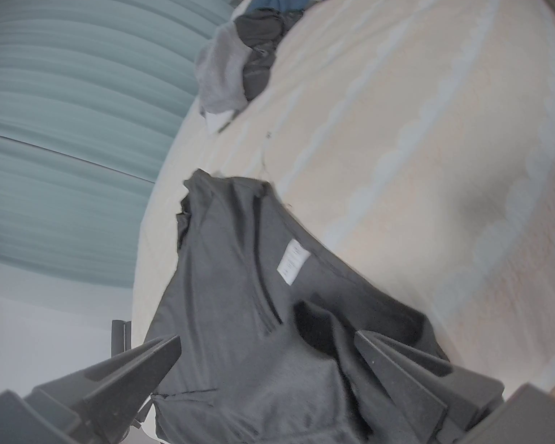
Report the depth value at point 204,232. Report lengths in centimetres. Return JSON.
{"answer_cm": 28.6}
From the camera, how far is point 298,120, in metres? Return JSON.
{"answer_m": 0.197}
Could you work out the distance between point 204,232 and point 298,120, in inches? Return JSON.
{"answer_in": 8.3}
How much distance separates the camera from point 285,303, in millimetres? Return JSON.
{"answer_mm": 142}
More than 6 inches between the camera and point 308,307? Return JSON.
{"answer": false}
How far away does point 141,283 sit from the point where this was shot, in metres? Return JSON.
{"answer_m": 0.715}
